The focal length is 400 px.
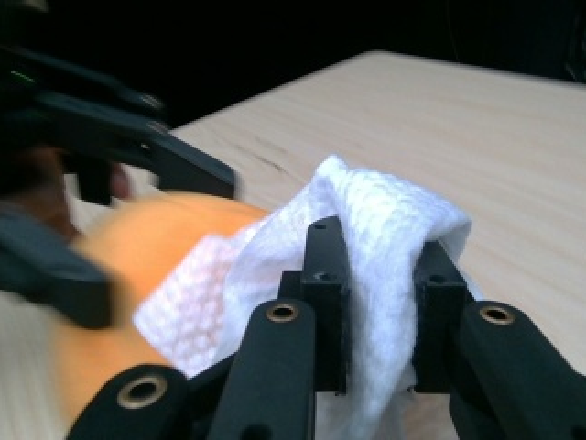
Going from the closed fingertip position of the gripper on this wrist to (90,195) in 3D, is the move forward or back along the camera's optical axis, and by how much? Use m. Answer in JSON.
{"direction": "forward", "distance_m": 0.085}

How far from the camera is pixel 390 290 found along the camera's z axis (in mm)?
76

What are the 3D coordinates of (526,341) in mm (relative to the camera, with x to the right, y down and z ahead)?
(36, 19, 58)

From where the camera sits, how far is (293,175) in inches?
15.13

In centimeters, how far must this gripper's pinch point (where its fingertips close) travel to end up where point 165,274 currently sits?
5.3

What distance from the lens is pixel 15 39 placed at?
176mm

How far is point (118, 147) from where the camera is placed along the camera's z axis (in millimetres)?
169

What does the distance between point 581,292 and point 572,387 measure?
21.9cm

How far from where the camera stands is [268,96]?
1.870ft

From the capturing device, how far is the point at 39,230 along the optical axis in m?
0.105

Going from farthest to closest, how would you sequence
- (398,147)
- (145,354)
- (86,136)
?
(398,147)
(86,136)
(145,354)

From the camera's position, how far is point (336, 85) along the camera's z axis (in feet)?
1.846

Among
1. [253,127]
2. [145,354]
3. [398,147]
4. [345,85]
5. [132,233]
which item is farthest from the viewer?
[345,85]

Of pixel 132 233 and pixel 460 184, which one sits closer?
pixel 132 233

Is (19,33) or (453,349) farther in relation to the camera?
(19,33)

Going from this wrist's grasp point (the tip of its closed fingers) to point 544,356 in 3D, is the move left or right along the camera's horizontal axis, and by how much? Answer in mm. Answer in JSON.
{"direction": "right", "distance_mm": 18}

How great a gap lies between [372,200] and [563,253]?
22.6 cm

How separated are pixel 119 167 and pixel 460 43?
5.144 ft

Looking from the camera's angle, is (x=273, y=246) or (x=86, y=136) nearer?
(x=273, y=246)

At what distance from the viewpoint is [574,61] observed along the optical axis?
144.5cm

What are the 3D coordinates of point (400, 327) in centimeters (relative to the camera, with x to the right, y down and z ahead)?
(2.0, 2.0, 7.4)

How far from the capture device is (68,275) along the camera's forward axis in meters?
0.089

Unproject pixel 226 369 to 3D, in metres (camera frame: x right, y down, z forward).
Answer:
(-0.011, 0.025, 0.068)

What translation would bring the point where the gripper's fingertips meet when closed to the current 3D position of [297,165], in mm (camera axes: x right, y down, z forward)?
(-13, -60, 285)

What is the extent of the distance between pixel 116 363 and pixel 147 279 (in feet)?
0.072

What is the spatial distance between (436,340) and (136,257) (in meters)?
0.082

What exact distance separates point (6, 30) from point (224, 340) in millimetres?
162
